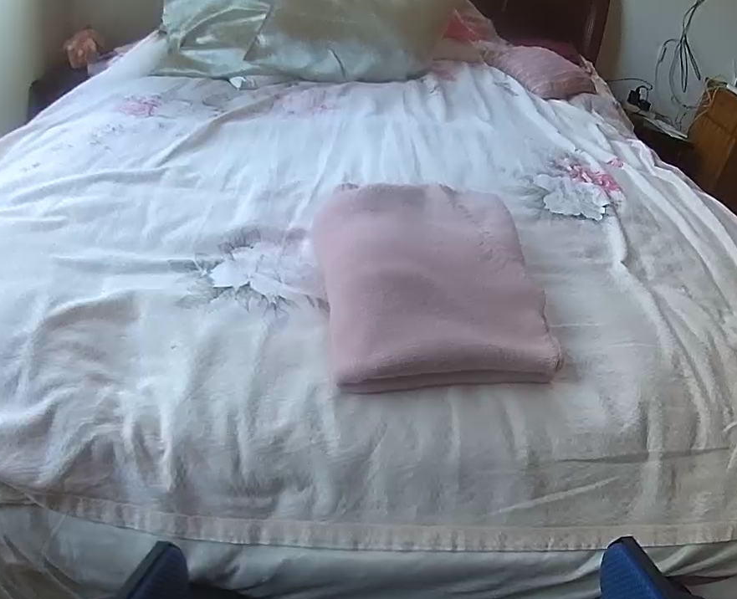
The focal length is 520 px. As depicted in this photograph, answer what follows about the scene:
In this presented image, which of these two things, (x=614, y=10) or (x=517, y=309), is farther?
(x=614, y=10)

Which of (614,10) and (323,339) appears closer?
(323,339)

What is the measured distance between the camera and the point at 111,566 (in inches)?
14.02

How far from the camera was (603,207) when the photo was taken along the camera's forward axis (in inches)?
30.48

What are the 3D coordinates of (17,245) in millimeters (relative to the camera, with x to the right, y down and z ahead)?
(-410, -83, 500)

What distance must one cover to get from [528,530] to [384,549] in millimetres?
130

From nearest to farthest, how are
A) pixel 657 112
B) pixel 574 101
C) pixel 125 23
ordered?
1. pixel 574 101
2. pixel 125 23
3. pixel 657 112

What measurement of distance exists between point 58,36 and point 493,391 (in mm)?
2365

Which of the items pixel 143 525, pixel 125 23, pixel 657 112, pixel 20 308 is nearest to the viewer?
pixel 143 525

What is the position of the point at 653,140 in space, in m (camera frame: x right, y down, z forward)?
(1.248, -0.768, 1.978)

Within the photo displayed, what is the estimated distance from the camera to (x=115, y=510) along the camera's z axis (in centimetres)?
36.1

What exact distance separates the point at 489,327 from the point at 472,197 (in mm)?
208

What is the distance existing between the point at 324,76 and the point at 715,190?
6.717 ft

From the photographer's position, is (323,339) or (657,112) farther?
(657,112)

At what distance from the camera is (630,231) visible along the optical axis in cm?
73.3

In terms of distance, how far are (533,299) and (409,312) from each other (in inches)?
5.33

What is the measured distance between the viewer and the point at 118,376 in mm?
413

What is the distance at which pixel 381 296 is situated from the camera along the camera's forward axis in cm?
46.4

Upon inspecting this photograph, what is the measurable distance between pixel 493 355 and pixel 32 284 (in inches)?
18.52

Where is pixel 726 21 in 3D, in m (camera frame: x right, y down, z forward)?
(1.743, -1.533, 1.853)

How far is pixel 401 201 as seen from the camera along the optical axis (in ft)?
1.87

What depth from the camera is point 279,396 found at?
42.6 cm

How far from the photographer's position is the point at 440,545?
384 millimetres
